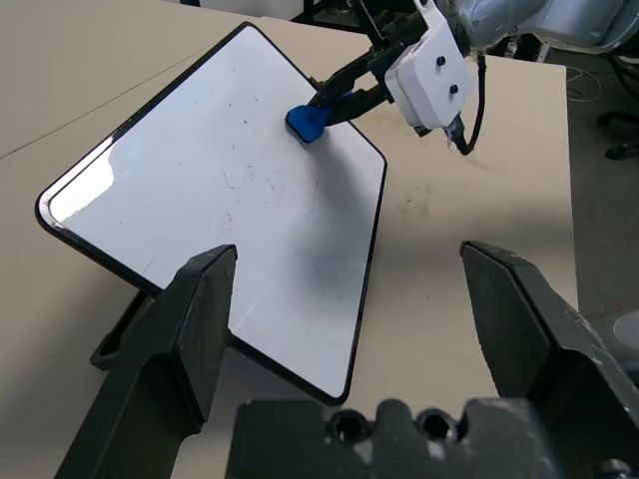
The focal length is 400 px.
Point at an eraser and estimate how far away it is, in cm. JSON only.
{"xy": [307, 122], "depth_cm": 33.6}
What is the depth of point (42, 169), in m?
0.40
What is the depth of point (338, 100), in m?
0.34
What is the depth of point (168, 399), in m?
0.08
